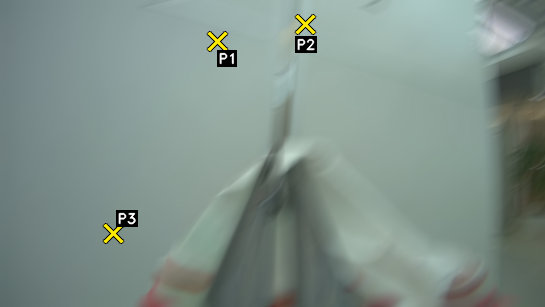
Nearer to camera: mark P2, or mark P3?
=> Mark P3
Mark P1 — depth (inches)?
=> 21.1 inches
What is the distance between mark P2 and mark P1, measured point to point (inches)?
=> 10.6 inches
